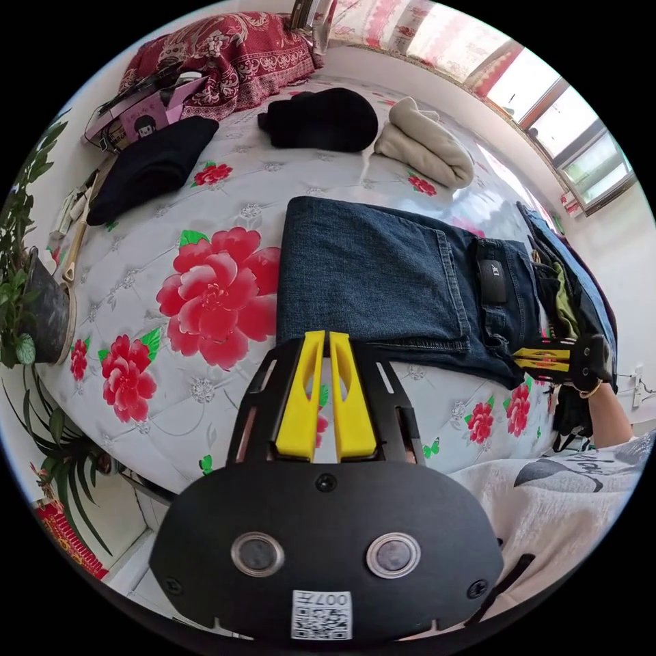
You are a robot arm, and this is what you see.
depth of the surface at (480,376)
a: 28.1 centimetres
b: 50.1 centimetres
a
So how far away from us is the surface at (463,463) in this picture?
a: 43.1 centimetres
b: 76.4 centimetres
c: 24.3 centimetres
d: 135.4 centimetres
c
Camera distance of the surface at (200,466)?
a: 32.9 centimetres
b: 17.7 centimetres
c: 5.1 centimetres
d: 9.6 centimetres
b
please estimate depth for the surface at (283,229)
a: 23.7 centimetres
b: 87.3 centimetres
c: 167.5 centimetres
d: 45.5 centimetres
a
Where along the depth axis is the surface at (437,309), counting from the camera?
a: 14.7 centimetres
b: 26.7 centimetres
b
Looking at this photo, is the surface at (219,177) farther from the camera than the surface at (158,335)?
a: No
b: Yes
b
Estimate the true distance between the surface at (463,463) and the surface at (437,309).
a: 15.4 centimetres
b: 27.8 centimetres
b
